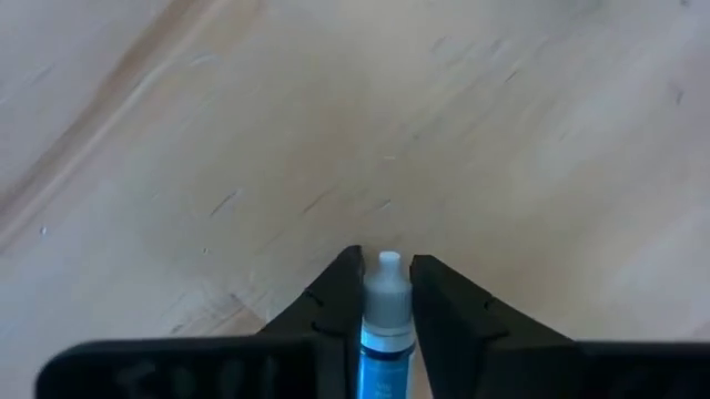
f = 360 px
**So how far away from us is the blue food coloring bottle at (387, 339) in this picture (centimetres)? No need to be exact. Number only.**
9

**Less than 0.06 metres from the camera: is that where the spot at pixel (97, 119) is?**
No.

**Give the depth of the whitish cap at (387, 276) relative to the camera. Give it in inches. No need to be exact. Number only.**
4

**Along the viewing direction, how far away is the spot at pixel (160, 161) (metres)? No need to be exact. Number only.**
0.10

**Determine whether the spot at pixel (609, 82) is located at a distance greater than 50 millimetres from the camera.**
Yes.

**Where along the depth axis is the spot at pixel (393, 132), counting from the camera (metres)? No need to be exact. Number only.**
0.10

